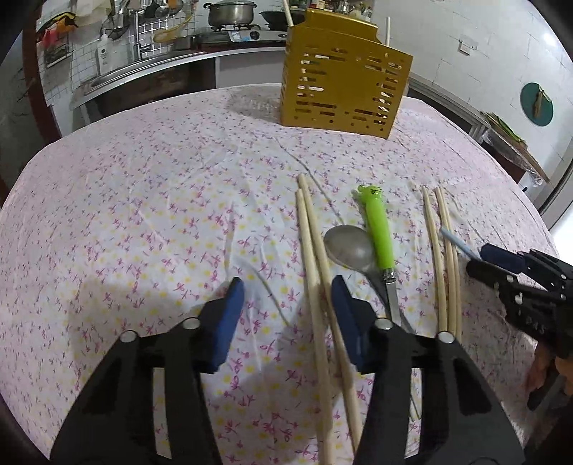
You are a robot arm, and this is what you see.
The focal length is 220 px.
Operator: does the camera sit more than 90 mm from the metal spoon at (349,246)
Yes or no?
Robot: Yes
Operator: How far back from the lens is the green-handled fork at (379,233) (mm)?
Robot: 154 mm
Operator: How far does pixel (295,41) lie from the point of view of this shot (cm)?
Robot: 17.2 cm
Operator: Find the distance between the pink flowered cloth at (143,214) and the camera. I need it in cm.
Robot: 15.0 cm
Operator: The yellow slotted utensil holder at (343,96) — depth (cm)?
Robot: 22.7 cm
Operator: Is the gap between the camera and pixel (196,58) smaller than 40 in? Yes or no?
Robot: Yes
